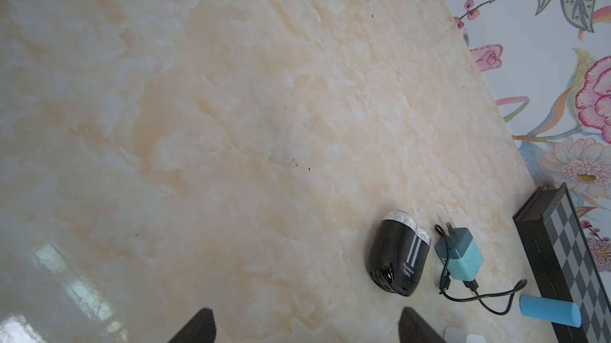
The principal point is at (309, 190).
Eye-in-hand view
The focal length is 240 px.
> position of the black shaver wrt camera, x right, y down, z forward, units cm?
[8.7, 4.9, 22.0]
> Give me the signed offset of the teal charger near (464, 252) from the camera along each of the axes x right, y down, z forward, in cm.
[17.8, 6.9, 27.0]
